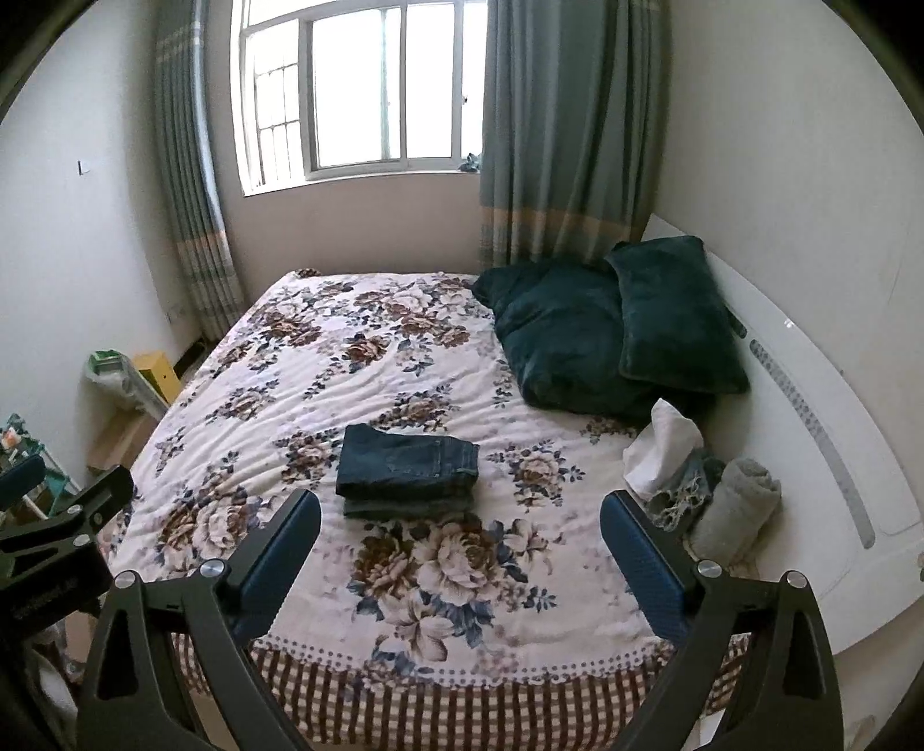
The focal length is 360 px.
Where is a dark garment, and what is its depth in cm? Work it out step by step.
Pixel: (390, 475)
Opposite edges: (339, 468), (472, 487)
Size in pixels = √((472 − 339)² + (487 − 468)²) = 134 px
Real size ≈ 30.0 cm
Depth = focal length × real size ÷ size in pixels = 360 × 30.0 ÷ 134 = 80.6 cm
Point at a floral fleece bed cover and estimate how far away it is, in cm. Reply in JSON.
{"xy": [498, 627], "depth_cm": 58.8}
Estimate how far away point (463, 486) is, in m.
0.753
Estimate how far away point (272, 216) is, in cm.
175.4
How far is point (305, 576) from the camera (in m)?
0.634
